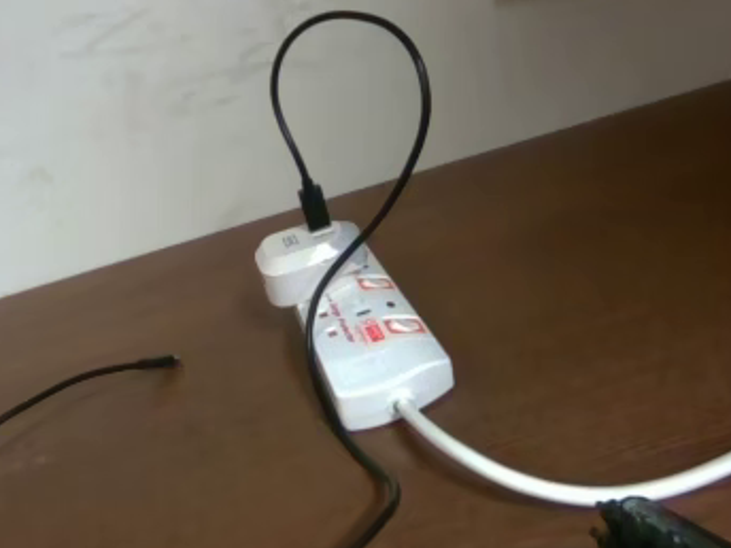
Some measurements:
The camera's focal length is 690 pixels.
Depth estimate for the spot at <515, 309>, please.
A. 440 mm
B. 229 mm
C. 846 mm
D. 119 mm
A
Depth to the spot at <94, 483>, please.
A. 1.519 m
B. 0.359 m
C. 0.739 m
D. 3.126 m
B
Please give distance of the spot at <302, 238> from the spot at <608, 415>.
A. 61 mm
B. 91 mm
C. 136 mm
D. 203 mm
D
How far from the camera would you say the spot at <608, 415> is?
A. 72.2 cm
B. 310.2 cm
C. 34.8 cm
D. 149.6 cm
C
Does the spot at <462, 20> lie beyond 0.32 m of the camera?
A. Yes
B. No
A
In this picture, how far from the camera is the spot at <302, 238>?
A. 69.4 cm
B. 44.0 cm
B
